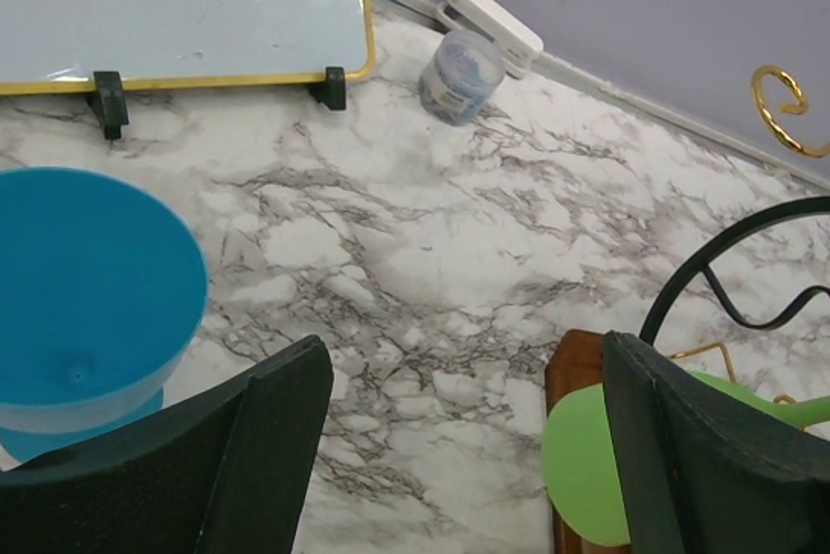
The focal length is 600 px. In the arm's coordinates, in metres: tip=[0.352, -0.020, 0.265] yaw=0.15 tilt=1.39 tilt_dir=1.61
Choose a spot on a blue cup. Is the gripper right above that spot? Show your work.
Blue cup: at (102, 270)
Where the gripper would land: (261, 484)
Error right in the image: about -0.094 m
Error up in the image: about 0.062 m
Image right, in the arm's axes = (cos(yaw), sin(yaw)) = (cos(0.15), sin(0.15)) = (0.989, 0.149)
Image up, in the arm's axes = (-sin(yaw), cos(yaw)) = (-0.149, 0.989)
Move = error right * image right + error up * image up = -0.094 * (0.989, 0.149) + 0.062 * (-0.149, 0.989) = (-0.102, 0.047) m
New position = tip + move = (0.352, -0.020) + (-0.102, 0.047) = (0.250, 0.027) m
Length of the move = sqrt((-0.102)^2 + 0.047^2) = 0.112 m
Lined up (within 0.02 m)? 0.112 >= 0.02, so no
